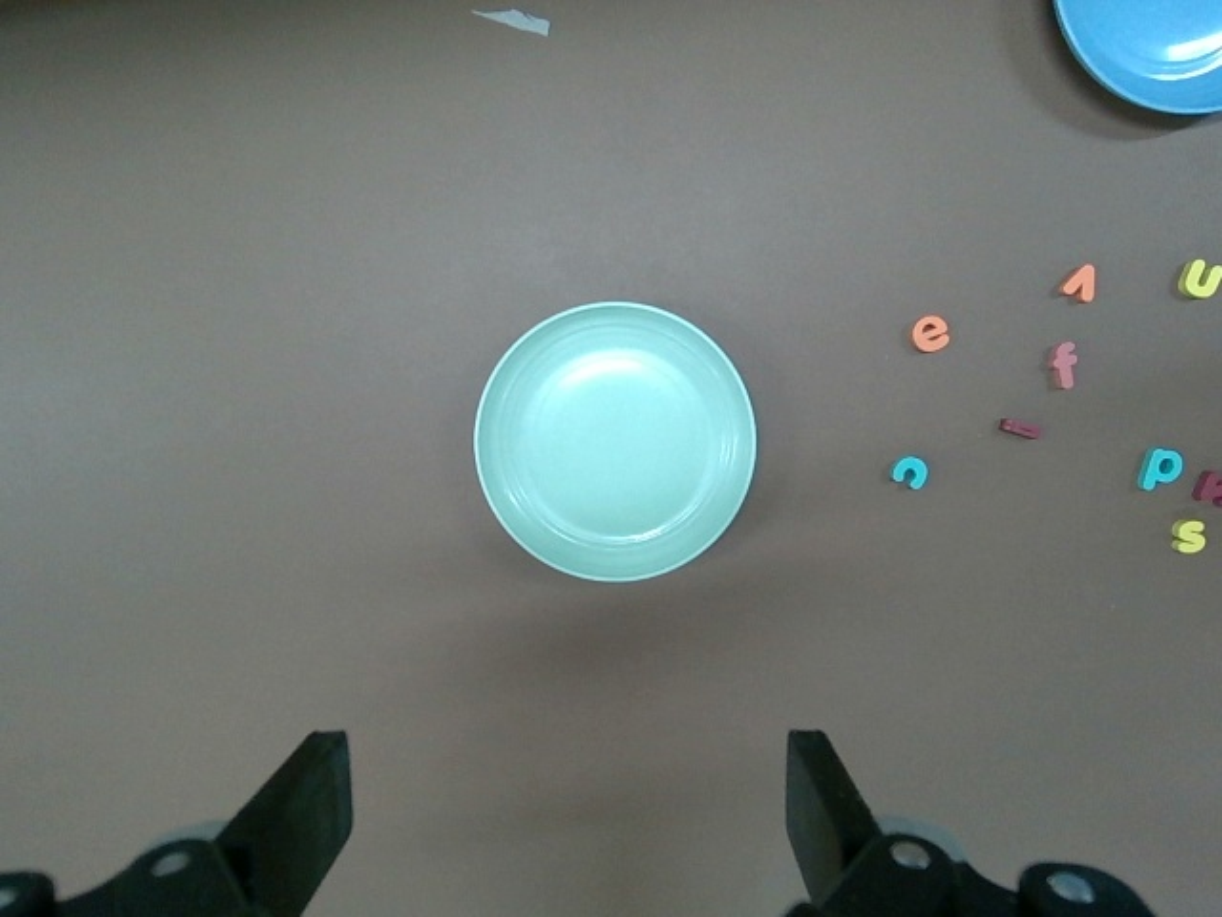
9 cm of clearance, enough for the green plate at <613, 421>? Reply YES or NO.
NO
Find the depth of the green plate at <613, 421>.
53.6 cm
